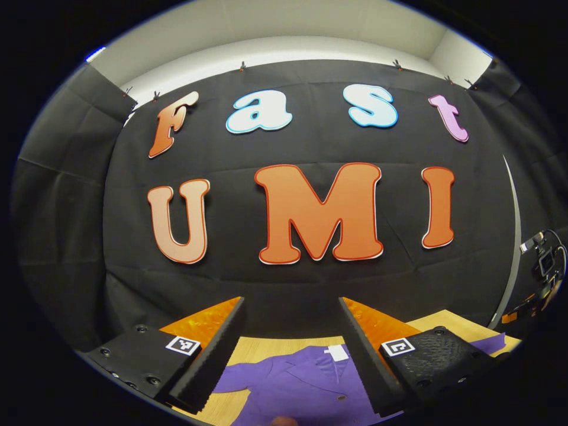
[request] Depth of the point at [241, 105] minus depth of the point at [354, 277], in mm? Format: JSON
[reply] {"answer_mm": 91}
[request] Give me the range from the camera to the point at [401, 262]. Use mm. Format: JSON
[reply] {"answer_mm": 506}
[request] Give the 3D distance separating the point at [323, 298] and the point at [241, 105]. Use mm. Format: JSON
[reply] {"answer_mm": 861}
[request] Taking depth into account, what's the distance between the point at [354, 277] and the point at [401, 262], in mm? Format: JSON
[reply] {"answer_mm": 169}
